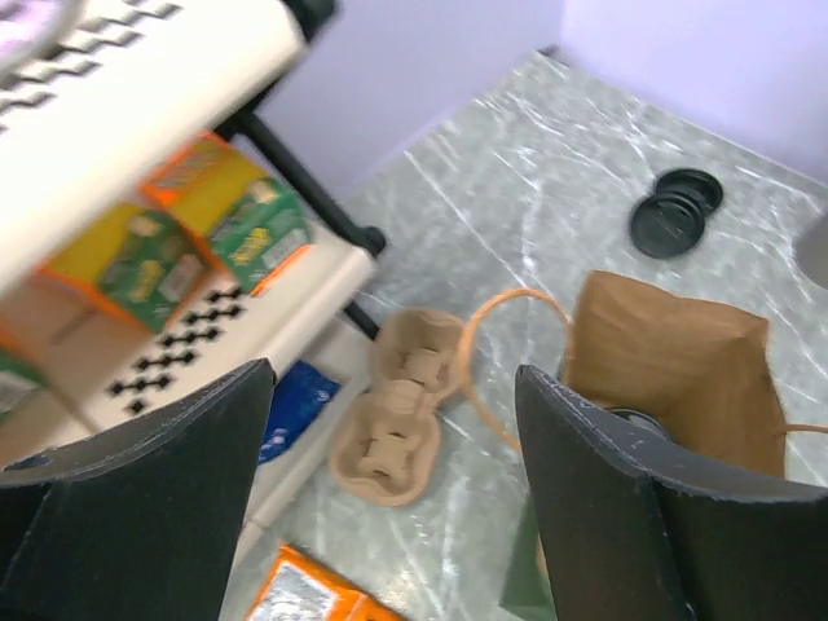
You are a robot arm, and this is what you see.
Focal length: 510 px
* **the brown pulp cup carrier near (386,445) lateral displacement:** 2.4 centimeters to the left
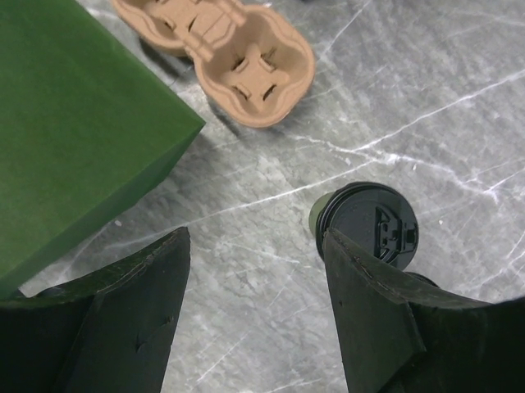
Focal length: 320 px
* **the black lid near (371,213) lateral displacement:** 9.1 centimeters to the right
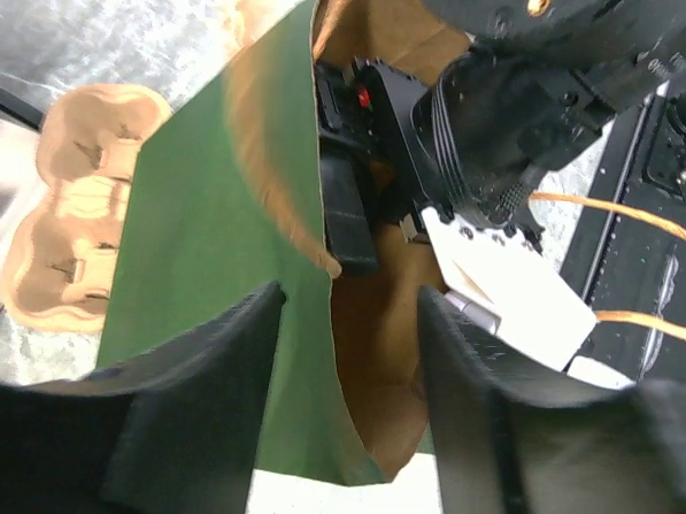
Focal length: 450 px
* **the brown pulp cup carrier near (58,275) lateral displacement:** 24.2 centimeters to the left
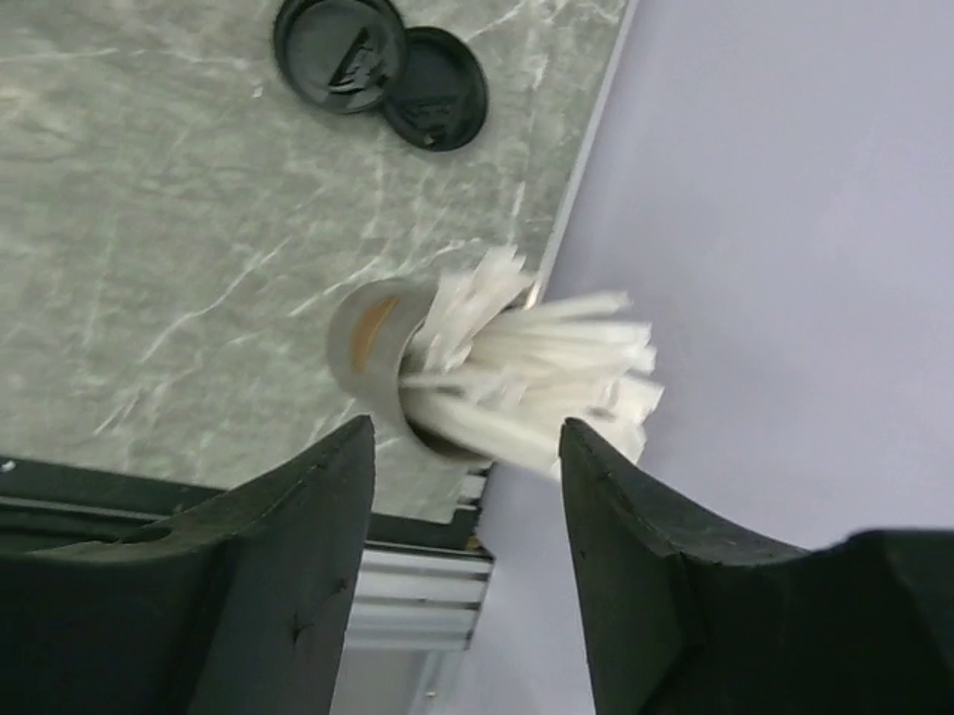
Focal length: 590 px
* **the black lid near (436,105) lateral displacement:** 3.8 centimeters to the left
